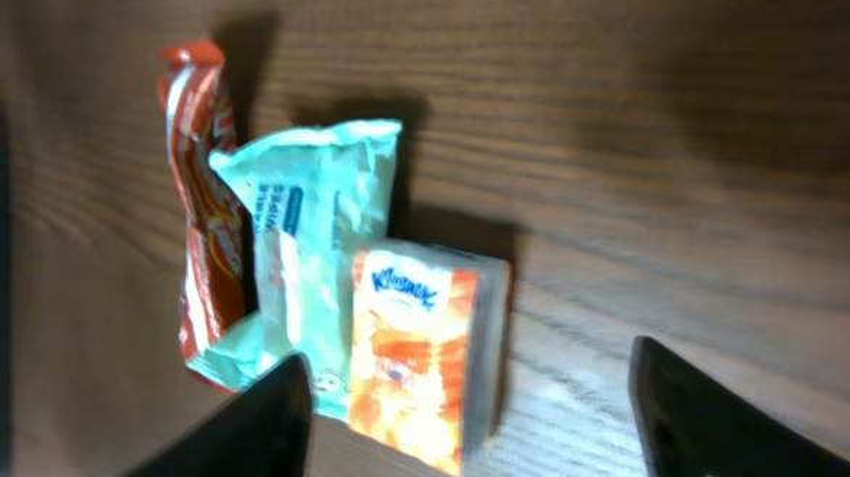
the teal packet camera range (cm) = 17.4
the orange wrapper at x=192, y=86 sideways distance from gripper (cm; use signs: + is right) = -11.6
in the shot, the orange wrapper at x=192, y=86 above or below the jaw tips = above
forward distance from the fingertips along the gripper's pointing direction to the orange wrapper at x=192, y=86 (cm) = 13.4
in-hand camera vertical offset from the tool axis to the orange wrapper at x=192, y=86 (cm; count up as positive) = +3.8
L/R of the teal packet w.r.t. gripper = left
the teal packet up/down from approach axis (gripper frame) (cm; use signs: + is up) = +1.1
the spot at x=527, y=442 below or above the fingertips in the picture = below
